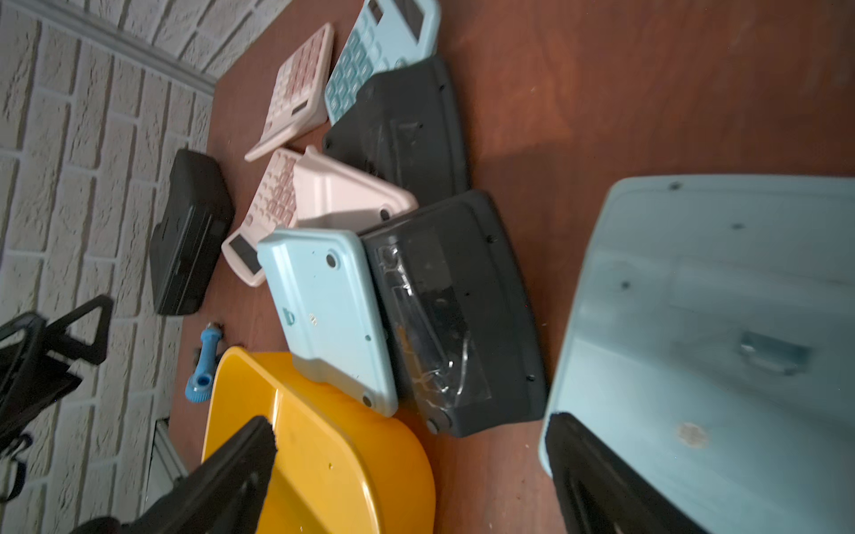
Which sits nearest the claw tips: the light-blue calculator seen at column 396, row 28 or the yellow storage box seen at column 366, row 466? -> the yellow storage box
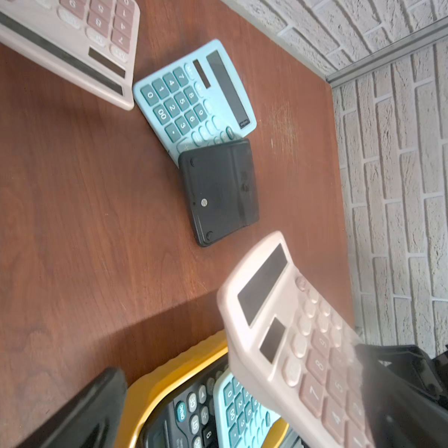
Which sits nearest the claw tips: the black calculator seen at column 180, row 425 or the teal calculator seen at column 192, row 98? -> the black calculator
